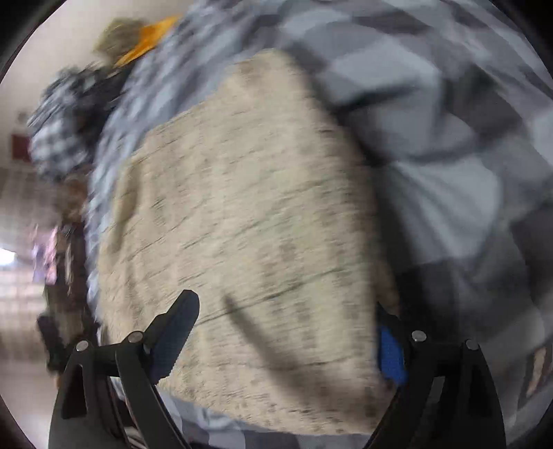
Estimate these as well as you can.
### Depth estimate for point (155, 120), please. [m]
Approx. 0.321 m.

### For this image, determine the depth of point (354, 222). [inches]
Approx. 4.1 in.

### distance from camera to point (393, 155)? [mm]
Approx. 128 mm.

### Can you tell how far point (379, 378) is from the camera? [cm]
Approx. 7.8 cm.

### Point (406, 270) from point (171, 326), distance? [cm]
Approx. 13.8 cm.

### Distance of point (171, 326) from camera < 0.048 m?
No.

